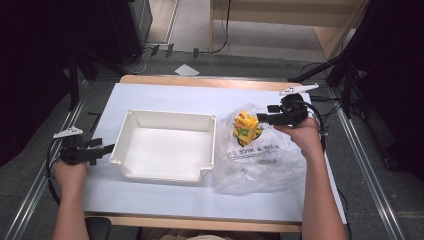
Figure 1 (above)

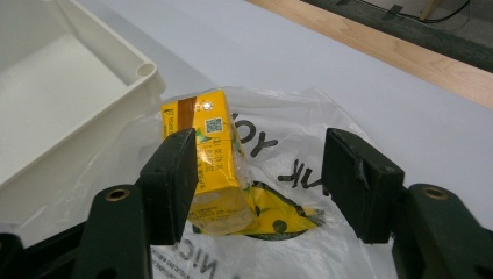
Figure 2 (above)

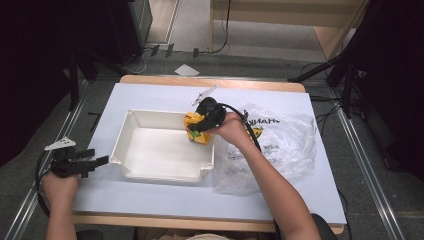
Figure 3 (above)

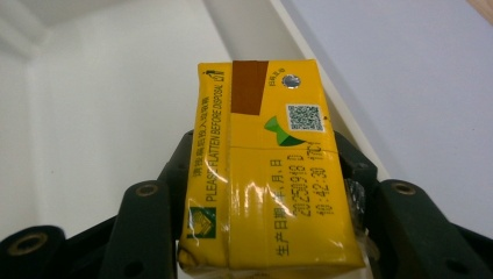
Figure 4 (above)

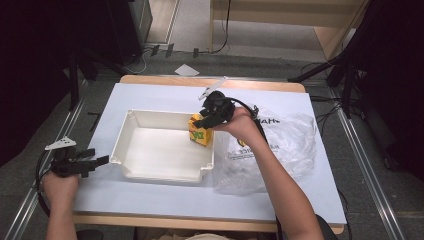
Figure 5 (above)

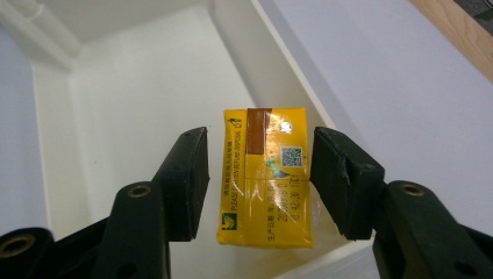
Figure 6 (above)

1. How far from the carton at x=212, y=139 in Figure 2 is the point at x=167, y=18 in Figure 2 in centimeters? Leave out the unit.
32.9
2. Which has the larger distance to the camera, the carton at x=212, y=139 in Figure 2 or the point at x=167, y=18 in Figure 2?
point at x=167, y=18 in Figure 2
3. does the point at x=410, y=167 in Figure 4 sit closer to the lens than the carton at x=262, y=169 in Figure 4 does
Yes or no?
no
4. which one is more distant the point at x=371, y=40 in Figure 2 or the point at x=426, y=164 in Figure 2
point at x=371, y=40 in Figure 2
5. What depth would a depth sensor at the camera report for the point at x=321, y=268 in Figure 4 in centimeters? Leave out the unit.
6.2
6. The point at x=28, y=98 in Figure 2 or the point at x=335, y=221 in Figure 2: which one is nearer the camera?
point at x=335, y=221 in Figure 2
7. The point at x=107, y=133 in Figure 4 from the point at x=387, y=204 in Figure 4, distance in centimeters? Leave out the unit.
19.4
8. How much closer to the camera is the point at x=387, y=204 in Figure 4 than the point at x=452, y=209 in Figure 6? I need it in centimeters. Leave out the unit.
13.6
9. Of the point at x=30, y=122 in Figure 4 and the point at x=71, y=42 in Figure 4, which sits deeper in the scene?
point at x=71, y=42 in Figure 4
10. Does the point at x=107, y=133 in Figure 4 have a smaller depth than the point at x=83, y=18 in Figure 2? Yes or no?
yes
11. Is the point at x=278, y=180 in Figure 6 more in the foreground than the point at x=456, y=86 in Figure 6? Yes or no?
yes
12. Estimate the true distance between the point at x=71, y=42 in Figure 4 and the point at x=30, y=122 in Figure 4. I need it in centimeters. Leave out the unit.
8.2
